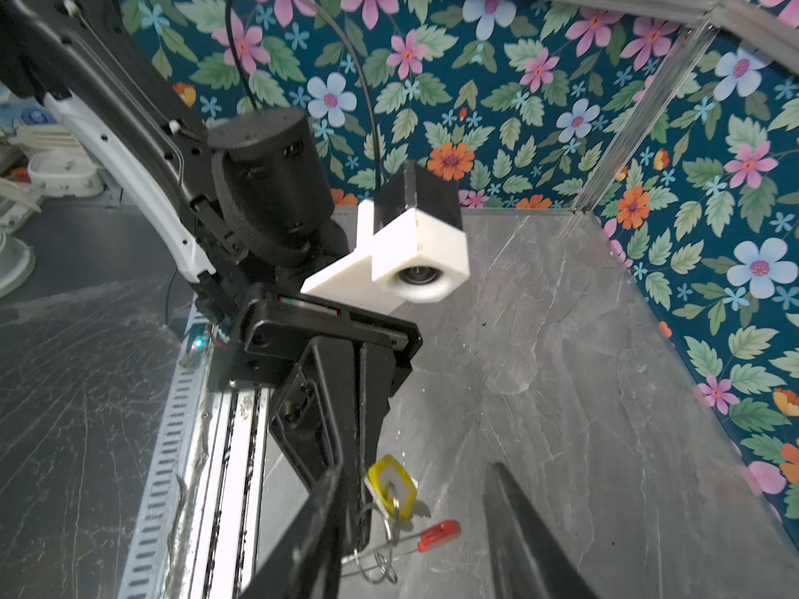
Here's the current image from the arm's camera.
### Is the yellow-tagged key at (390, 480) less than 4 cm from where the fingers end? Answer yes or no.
no

